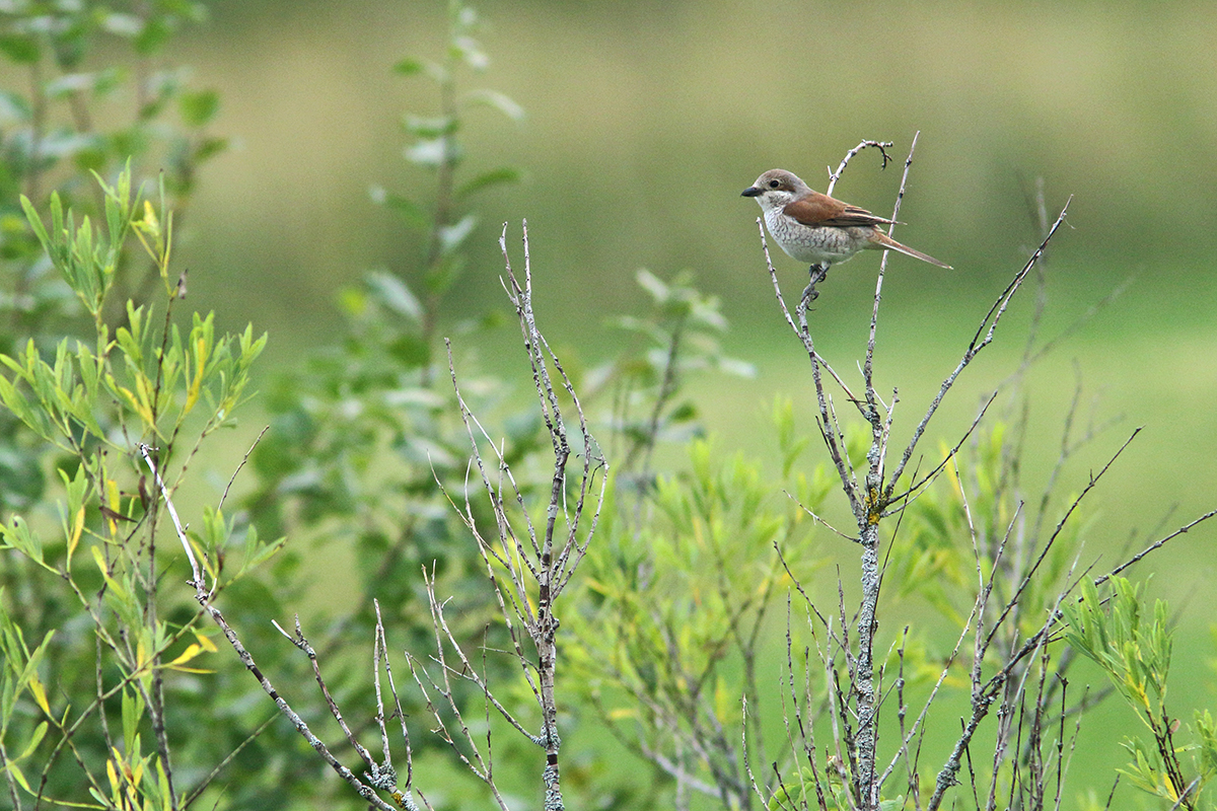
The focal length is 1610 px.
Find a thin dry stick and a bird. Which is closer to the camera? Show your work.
Thin dry stick: at (974, 351), depth ≈ 106.4 cm
Bird: at (820, 225), depth ≈ 127.5 cm
Depths: 106.4 < 127.5
Closer: thin dry stick
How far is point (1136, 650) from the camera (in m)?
1.074
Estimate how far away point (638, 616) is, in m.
1.556
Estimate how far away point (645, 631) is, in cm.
159.1
